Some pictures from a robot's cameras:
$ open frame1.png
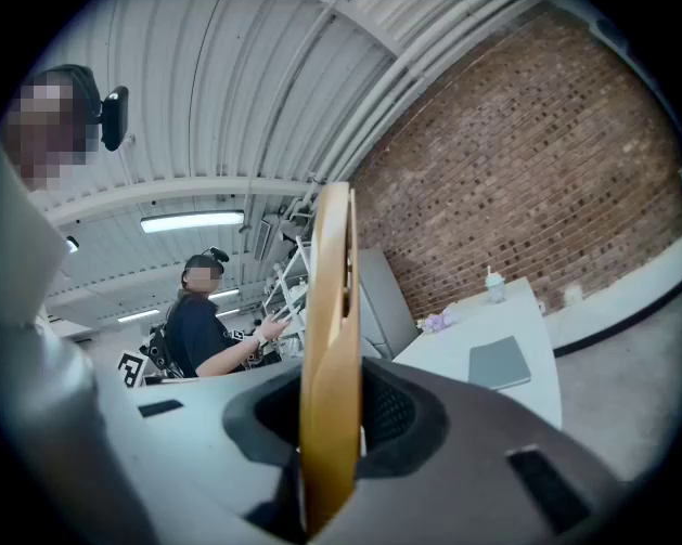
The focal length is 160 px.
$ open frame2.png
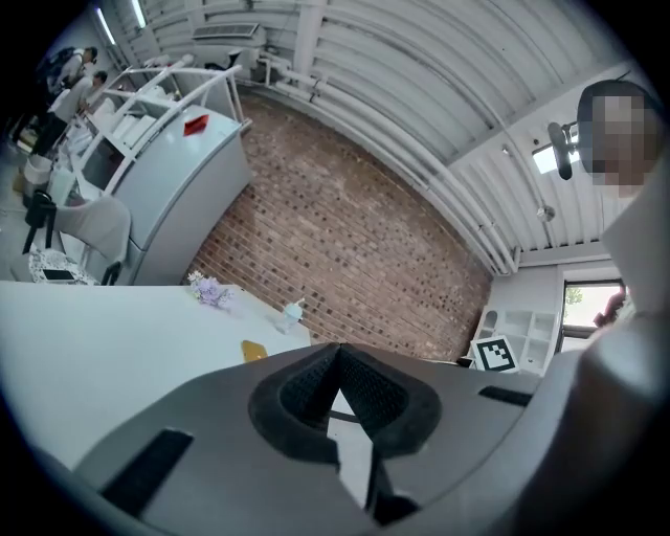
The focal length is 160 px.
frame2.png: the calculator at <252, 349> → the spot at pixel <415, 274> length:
1.58 m.
